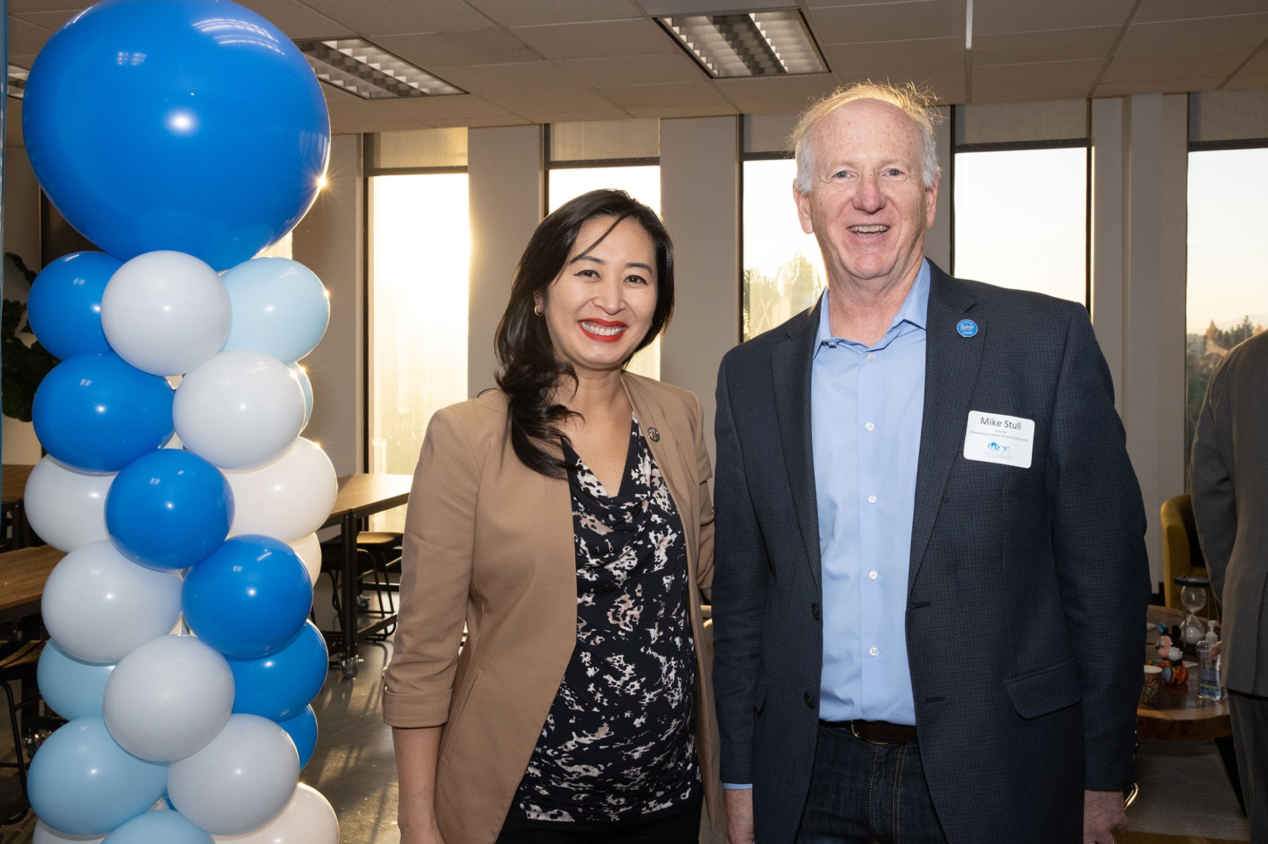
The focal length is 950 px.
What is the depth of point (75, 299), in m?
1.674
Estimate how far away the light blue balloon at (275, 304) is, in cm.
181.9
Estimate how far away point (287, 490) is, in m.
1.871
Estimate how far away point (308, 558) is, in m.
2.105
